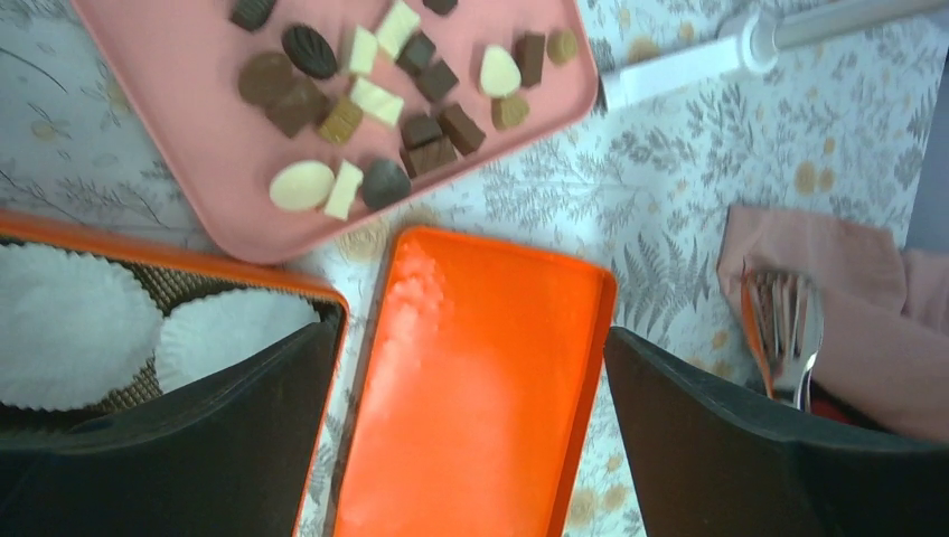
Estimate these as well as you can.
Q1. Under 24 in from my fingertips to the pink tray at 172,45? Answer yes or no.
A1. yes

Q2. What's nearer the fingertips, the pink cloth at 881,368 or the chocolate at 308,49?
A2. The chocolate is the closer one.

Q3. What's the horizontal offset of the orange tray at 496,316 from the tool tip in this view?
A3. Just about 0.7 in right.

Q4. With 4 in more along my pointing direction, would I still be short of the orange tray at 496,316? Answer yes or no.
A4. yes

